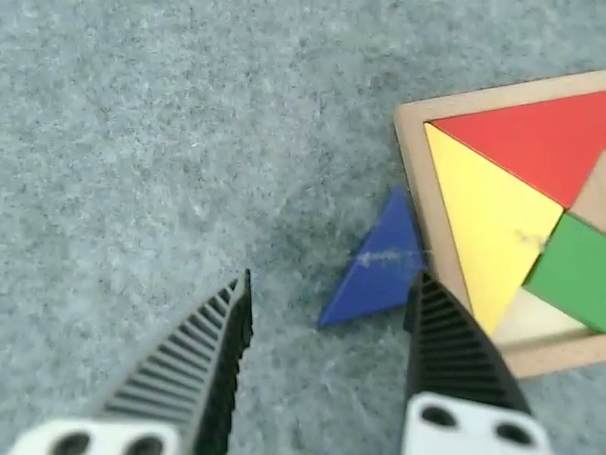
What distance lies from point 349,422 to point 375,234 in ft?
0.249

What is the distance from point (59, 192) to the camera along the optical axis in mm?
189

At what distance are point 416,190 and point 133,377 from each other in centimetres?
13.6

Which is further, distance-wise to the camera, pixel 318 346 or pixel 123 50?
pixel 123 50

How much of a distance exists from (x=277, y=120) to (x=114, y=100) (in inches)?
3.02

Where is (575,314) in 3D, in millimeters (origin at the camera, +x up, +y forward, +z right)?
(-34, 174, 111)

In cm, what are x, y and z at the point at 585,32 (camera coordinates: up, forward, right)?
(9.5, 20.6, 13.7)

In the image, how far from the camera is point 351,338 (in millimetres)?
178

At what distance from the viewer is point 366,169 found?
19.3 centimetres

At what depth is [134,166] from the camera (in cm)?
19.2

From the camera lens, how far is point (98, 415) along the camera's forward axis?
7.6 cm

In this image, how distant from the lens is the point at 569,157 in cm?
18.4

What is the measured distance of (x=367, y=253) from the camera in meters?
0.175

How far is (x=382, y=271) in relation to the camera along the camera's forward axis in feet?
0.572

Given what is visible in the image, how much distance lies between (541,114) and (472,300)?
0.288 feet

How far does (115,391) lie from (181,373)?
1.3cm

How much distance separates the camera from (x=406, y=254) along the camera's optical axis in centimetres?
17.6

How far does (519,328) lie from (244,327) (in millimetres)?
122

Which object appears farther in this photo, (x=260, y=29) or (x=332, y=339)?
(x=260, y=29)

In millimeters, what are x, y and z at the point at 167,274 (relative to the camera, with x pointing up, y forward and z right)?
(-19, 183, -58)

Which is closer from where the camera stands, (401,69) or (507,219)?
(507,219)
